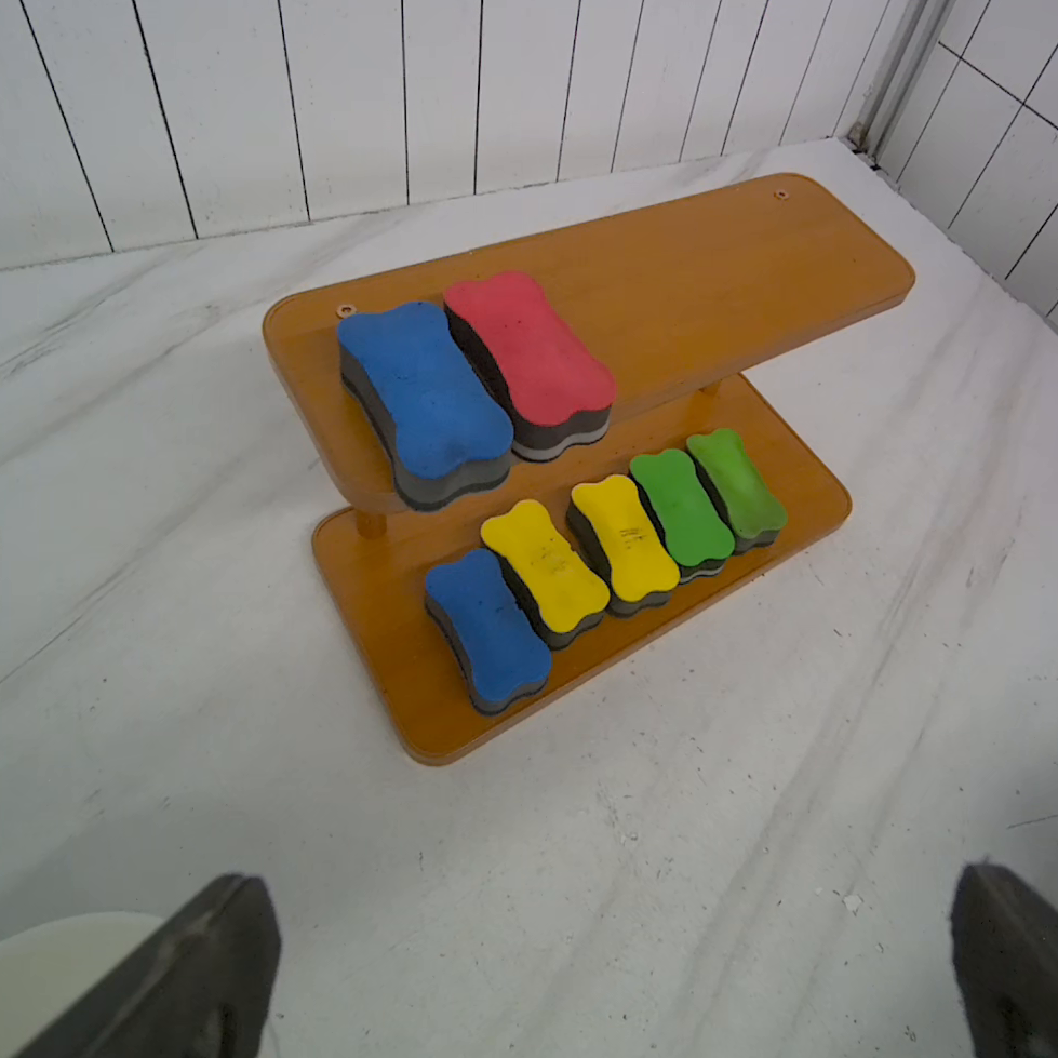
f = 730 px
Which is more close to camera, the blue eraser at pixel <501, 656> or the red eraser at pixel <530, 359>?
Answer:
The red eraser
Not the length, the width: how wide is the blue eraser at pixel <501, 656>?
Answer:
~1.4 inches
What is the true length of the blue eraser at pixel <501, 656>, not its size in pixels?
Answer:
~2.7 inches
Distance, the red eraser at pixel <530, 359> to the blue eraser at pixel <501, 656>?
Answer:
~5.5 inches
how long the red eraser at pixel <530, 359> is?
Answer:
~2.7 inches
